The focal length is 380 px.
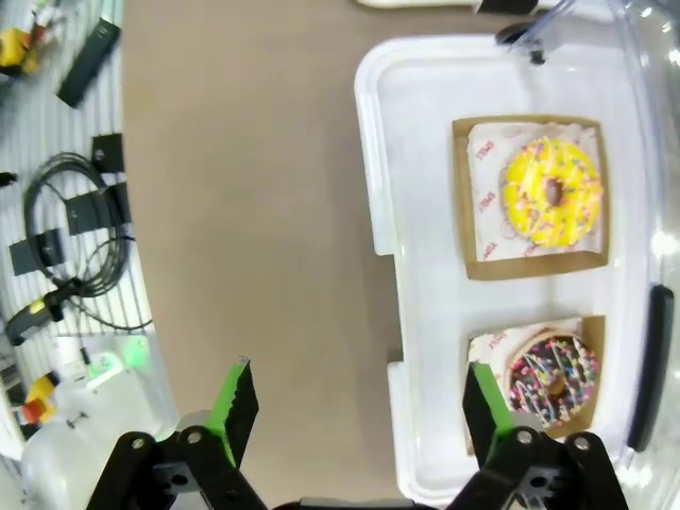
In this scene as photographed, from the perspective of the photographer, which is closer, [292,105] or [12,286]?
[292,105]

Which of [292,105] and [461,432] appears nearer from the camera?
[292,105]

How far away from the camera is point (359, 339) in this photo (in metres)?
0.356

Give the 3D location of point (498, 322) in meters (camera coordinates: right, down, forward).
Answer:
(0.146, 0.054, 0.334)

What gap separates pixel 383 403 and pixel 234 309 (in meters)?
0.173

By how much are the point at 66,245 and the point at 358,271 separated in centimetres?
50.2

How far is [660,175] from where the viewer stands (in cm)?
28.7

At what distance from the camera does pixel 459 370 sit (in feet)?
1.134

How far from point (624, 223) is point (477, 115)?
18.3cm

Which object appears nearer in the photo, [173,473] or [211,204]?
[173,473]

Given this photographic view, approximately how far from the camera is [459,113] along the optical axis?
30.4cm

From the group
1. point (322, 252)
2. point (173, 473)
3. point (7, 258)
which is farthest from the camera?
point (7, 258)

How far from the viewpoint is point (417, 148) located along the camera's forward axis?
0.313 meters

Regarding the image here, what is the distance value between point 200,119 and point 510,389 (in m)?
0.384

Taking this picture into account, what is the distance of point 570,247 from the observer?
0.307 meters

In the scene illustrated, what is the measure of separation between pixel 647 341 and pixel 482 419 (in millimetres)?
111

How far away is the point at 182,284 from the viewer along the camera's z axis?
1.193ft

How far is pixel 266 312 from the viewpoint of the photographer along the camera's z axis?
36.0 centimetres

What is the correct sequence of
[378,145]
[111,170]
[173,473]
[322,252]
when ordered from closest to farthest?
[173,473] → [378,145] → [322,252] → [111,170]

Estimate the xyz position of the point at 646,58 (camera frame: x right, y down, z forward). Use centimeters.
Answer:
(31.1, -20.8, 26.1)

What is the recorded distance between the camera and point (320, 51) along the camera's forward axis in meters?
0.312

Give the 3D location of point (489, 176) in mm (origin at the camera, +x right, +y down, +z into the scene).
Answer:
(128, -75, 312)

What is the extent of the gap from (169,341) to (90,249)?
27.4 cm
